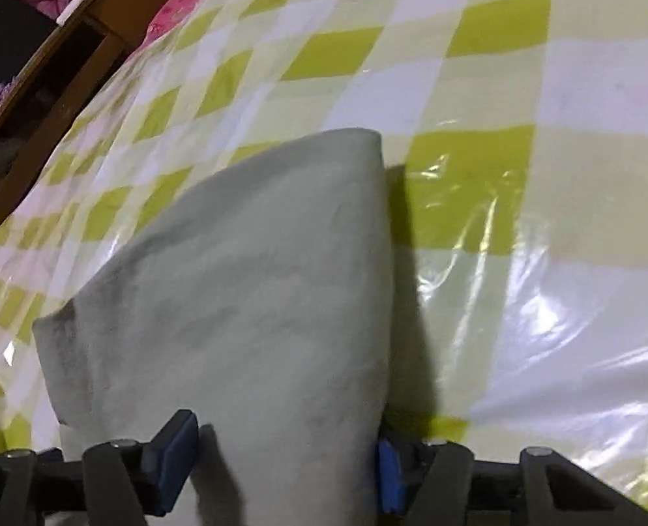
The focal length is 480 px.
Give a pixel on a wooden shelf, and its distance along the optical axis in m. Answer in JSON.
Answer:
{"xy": [18, 128], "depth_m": 1.148}

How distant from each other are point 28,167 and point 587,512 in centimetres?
135.8

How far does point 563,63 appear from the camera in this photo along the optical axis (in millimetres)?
179

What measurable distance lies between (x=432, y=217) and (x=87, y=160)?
21.88 inches

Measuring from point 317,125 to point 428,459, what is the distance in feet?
0.631

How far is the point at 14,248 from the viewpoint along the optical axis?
623 millimetres

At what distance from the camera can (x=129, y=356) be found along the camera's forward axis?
0.632 feet

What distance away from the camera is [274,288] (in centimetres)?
15.9

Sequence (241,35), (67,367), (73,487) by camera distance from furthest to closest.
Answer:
(241,35) > (67,367) > (73,487)

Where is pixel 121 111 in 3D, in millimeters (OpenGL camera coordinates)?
(-261, 205, -584)

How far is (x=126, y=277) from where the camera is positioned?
0.200 meters

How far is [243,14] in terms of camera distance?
0.408 meters

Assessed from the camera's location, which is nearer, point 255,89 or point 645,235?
point 645,235

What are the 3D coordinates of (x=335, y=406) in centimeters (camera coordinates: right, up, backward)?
(0.3, -3.7, -12.3)

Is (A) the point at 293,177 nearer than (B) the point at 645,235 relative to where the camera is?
No

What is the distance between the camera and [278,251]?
6.47 inches

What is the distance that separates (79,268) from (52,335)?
18.8 centimetres

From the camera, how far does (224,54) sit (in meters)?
0.385
